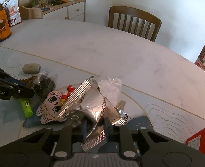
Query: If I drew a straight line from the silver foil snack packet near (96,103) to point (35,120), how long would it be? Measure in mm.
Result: approximately 123 mm
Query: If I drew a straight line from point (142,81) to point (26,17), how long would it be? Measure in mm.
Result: approximately 827 mm
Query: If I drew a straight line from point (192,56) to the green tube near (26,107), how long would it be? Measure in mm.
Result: approximately 1377 mm
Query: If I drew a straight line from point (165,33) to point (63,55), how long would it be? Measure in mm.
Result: approximately 1037 mm
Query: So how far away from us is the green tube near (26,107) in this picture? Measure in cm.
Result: approximately 17.5 cm
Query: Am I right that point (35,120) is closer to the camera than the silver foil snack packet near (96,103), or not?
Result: no
